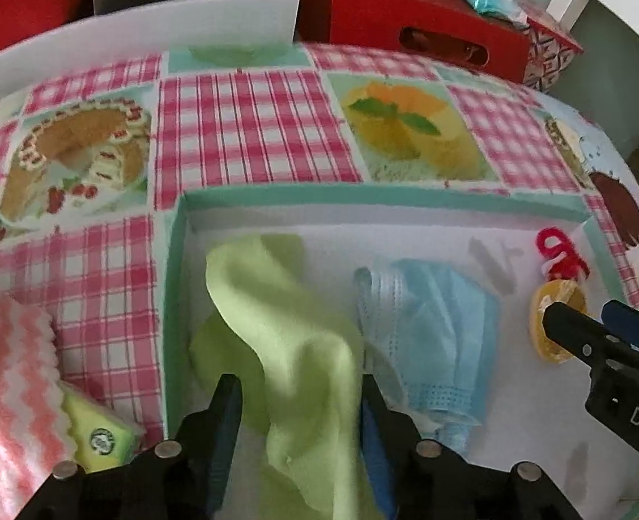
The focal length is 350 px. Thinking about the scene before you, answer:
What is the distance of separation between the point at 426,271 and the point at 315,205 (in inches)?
2.47

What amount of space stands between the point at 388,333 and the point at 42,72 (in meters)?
0.388

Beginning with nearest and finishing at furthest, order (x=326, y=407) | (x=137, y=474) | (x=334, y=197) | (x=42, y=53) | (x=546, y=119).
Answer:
(x=137, y=474) < (x=326, y=407) < (x=334, y=197) < (x=42, y=53) < (x=546, y=119)

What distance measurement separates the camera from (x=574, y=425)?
159mm

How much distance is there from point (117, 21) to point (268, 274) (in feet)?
0.985

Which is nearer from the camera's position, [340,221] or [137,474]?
[137,474]

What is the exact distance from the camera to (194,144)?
0.647ft

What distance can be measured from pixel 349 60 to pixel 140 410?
297 millimetres

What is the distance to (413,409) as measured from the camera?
128 mm

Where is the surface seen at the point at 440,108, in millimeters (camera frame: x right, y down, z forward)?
(103, -129, 264)

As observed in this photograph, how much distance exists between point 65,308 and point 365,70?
11.00 inches

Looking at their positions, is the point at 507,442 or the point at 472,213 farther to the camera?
the point at 472,213

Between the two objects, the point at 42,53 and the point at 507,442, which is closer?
the point at 507,442

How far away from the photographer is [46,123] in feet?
0.605

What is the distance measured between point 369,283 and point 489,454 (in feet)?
0.363

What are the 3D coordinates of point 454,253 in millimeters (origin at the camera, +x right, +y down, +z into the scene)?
(79, -5, 194)

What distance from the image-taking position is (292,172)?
20.0 centimetres

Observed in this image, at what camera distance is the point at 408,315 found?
146 mm

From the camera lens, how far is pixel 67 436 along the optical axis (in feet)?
0.303

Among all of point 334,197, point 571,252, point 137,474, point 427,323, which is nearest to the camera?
point 137,474

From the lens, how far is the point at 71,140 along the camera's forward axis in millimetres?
183

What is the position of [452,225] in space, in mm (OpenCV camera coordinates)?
(81, -22, 201)

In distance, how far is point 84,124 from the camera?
19.0 cm
